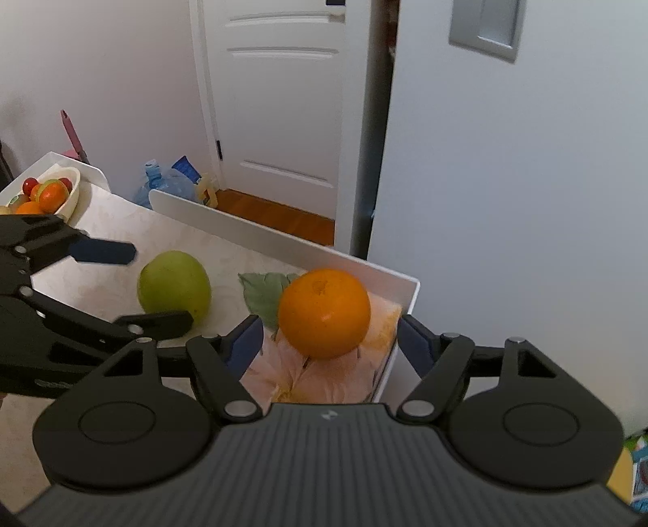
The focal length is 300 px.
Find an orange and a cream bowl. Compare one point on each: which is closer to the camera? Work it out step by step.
Orange: pixel (324, 313), depth: about 16.8 cm
Cream bowl: pixel (71, 198), depth: about 26.4 cm
Comparison: 16.8 < 26.4
Closer to the camera: orange
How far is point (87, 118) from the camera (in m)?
0.721
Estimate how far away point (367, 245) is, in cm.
32.7
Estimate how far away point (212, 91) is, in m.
1.167
